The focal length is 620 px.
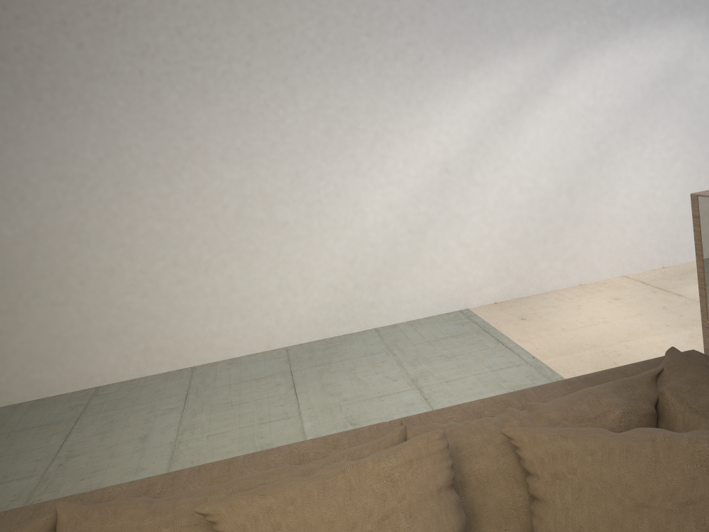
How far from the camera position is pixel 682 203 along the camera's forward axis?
4356 millimetres

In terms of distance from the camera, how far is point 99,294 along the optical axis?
3.80 metres

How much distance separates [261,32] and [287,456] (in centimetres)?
296

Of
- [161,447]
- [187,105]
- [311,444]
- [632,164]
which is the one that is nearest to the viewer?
[311,444]

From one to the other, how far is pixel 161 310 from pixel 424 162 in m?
1.90

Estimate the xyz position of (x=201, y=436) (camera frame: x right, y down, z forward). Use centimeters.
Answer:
(-71, 79, 300)

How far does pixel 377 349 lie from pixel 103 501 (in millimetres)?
2517

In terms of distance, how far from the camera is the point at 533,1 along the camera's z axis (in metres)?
3.92

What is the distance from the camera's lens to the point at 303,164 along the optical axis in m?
3.86

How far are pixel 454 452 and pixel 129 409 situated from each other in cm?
264

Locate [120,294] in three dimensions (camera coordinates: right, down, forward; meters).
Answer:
(-1.42, 0.17, 3.82)

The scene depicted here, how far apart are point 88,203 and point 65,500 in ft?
8.80

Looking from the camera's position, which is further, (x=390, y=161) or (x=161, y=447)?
(x=390, y=161)

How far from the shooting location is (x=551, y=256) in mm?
4261

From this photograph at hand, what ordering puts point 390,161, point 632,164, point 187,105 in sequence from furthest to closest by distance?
1. point 632,164
2. point 390,161
3. point 187,105

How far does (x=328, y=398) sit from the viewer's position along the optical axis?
318cm

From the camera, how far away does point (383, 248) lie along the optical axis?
159 inches

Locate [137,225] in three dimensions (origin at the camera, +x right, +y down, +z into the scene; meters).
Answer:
(-1.31, -0.25, 3.76)

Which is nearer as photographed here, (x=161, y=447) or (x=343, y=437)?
(x=343, y=437)

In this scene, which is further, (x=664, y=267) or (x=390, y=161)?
(x=664, y=267)

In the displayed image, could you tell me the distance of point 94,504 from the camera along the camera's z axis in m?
1.25

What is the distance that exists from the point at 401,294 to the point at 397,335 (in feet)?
1.06

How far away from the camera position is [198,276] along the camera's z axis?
12.7ft
